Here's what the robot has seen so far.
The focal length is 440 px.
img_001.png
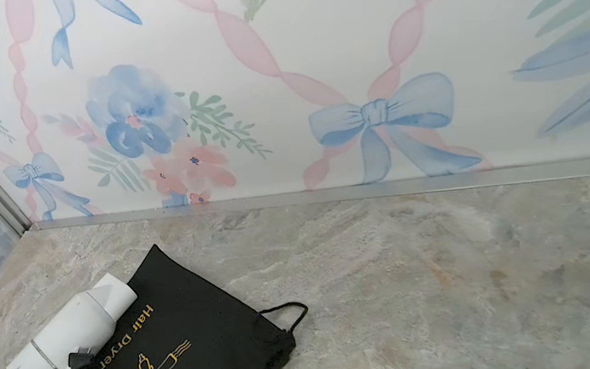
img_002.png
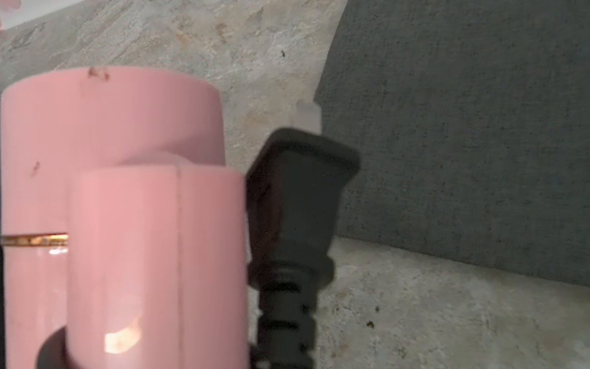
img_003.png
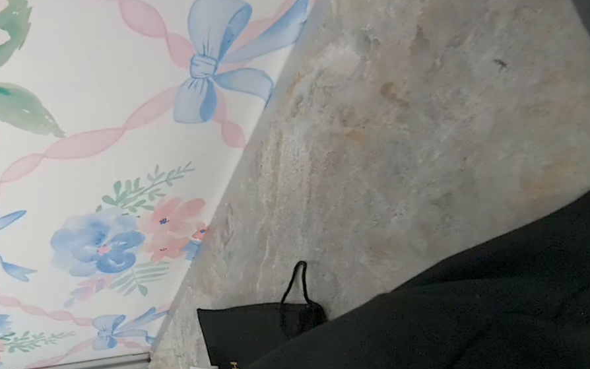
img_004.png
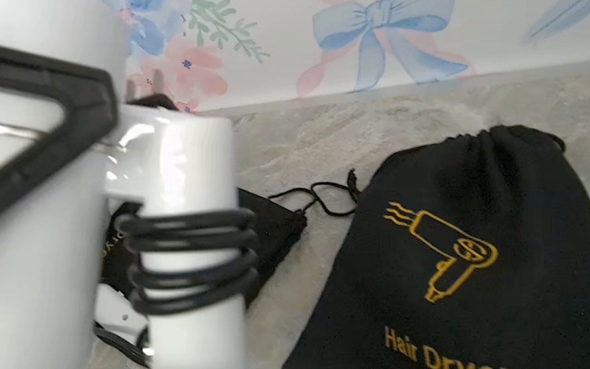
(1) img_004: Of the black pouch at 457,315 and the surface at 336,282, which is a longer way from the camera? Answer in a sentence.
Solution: Looking at the black pouch at 457,315 and the surface at 336,282, the one further back is the surface at 336,282.
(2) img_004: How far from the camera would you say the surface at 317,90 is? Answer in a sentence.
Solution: From the look of it, the surface at 317,90 is 23.8 inches from the camera.
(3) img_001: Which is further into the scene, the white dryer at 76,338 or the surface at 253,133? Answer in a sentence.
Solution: Comparing how far the white dryer at 76,338 and the surface at 253,133 are from the camera, the farther is the surface at 253,133.
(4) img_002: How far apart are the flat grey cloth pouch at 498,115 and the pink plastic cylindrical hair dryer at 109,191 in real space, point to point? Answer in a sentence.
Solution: distance from the flat grey cloth pouch at 498,115 to the pink plastic cylindrical hair dryer at 109,191 is roughly 13.5 inches
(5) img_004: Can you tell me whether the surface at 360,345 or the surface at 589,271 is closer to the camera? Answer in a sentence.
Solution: Comparing the surface at 360,345 with the surface at 589,271, the nearer to the camera is the surface at 589,271.
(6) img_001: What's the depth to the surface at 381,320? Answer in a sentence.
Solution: The surface at 381,320 sits 17.9 inches from the camera.
